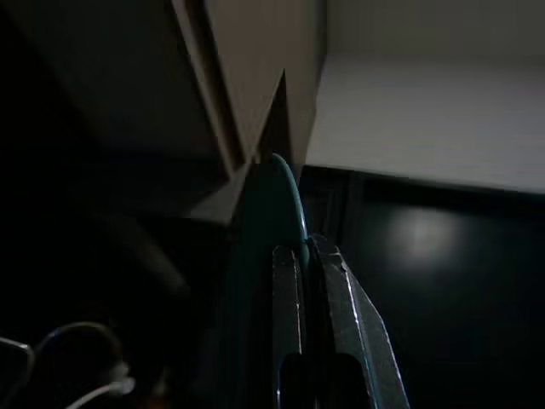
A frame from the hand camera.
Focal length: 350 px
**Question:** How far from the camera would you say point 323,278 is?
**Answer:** The distance from the camera to point 323,278 is 77 mm.

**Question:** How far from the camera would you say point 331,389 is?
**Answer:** The distance from the camera to point 331,389 is 67 mm.

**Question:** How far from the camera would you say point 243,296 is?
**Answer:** The distance from the camera to point 243,296 is 182 mm.

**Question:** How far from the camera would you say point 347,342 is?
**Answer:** The distance from the camera to point 347,342 is 65 mm.

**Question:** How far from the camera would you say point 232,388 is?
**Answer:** The distance from the camera to point 232,388 is 170 mm.

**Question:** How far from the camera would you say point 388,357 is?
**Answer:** The distance from the camera to point 388,357 is 65 mm.

